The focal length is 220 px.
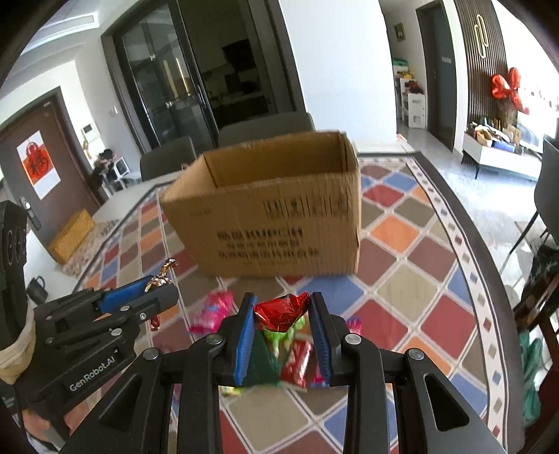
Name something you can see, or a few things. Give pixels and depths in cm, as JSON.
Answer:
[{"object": "box", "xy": [273, 209], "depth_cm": 21.0}, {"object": "table", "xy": [401, 290], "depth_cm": 24.1}, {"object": "red foil candy", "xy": [281, 310], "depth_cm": 10.8}]

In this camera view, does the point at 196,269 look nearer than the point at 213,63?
Yes

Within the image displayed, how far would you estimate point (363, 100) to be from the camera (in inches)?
42.04

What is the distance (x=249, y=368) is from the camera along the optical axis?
20.3 cm

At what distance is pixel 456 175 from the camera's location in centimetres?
155.8

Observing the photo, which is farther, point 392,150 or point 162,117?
point 162,117

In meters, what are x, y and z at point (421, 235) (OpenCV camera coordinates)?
(0.222, -0.008, 0.293)

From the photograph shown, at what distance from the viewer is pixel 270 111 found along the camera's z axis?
1.493 metres

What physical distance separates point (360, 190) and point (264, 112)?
339.1 cm

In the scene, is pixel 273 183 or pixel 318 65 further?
pixel 318 65

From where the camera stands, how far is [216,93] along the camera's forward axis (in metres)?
2.886

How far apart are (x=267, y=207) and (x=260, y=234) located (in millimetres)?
40

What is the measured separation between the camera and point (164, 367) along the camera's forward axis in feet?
0.201

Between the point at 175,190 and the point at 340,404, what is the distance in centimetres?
32.2

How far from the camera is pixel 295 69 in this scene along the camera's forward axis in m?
1.001

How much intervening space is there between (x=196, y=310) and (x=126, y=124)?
2.077 m

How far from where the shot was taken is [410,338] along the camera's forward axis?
0.194 metres

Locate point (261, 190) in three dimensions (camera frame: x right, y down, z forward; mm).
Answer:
(-20, -46, 196)
